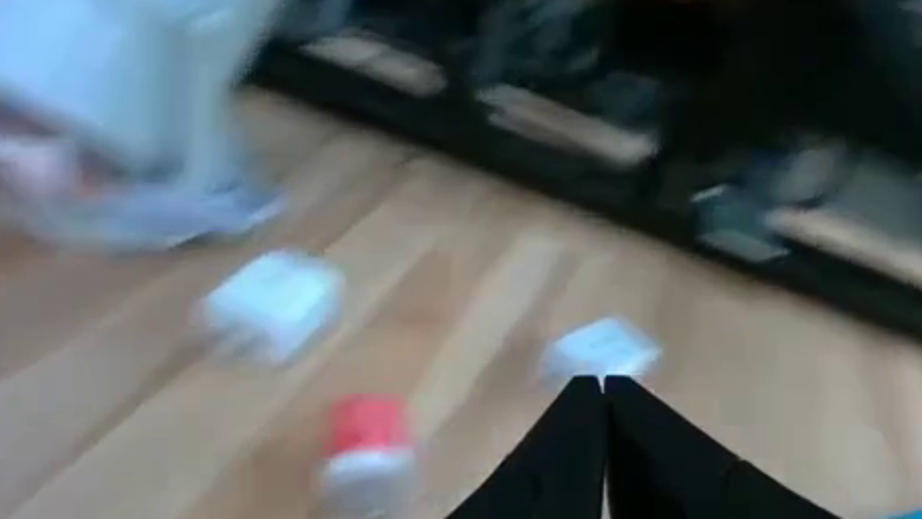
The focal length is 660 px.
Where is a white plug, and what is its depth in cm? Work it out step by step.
Location: (276, 303)
Edge pixels: (241, 268), (308, 342)
Span in pixels = sqrt((308 - 241)**2 + (342 - 268)**2) = 100 px
Real span ~ 4.4 cm
Depth = focal length * real span / span in pixels = 660 * 4.4 / 100 = 29.0 cm
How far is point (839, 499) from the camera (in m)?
0.320
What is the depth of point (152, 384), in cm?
26.4
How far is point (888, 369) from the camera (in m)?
0.433
